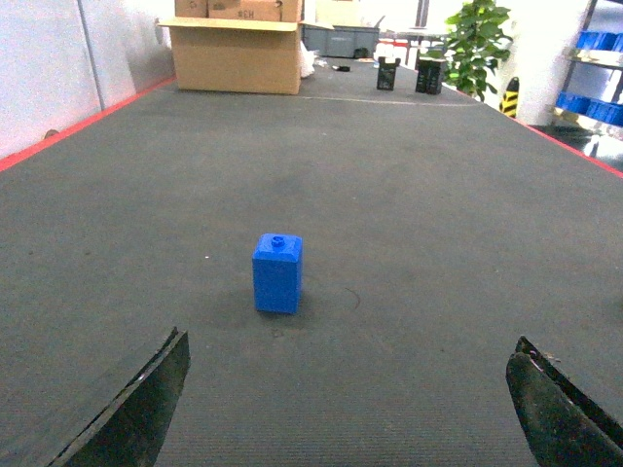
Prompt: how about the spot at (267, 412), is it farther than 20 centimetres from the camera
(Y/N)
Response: Y

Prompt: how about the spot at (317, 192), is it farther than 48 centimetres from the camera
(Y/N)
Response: Y

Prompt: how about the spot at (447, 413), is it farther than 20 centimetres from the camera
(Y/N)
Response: Y

